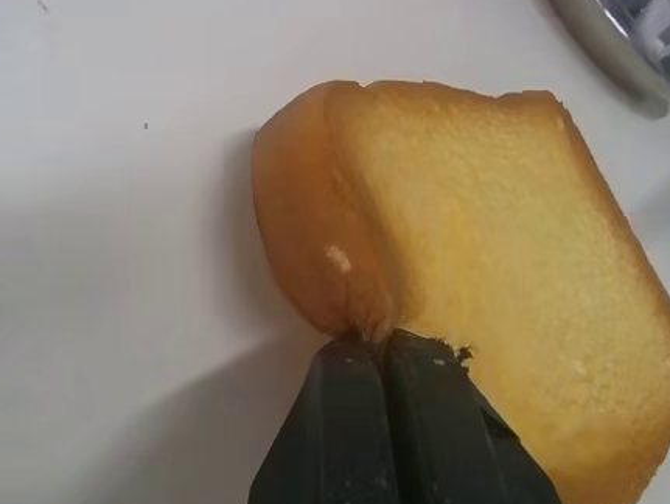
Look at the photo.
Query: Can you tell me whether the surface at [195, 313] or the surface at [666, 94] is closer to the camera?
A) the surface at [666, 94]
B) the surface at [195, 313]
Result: B) the surface at [195, 313]
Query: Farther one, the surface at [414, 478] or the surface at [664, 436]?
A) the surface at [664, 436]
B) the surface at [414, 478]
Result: A) the surface at [664, 436]
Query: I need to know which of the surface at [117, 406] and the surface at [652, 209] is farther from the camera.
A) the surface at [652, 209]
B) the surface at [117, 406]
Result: A) the surface at [652, 209]
